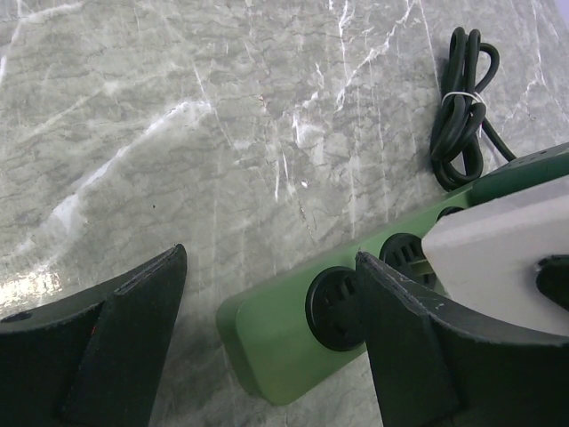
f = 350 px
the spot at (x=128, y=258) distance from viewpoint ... 15.0 centimeters
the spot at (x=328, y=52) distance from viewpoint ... 24.9 centimeters
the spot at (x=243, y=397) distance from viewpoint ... 15.6 centimeters
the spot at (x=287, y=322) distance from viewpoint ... 14.2 centimeters
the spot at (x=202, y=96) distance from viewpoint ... 18.9 centimeters
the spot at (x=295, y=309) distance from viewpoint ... 14.4 centimeters
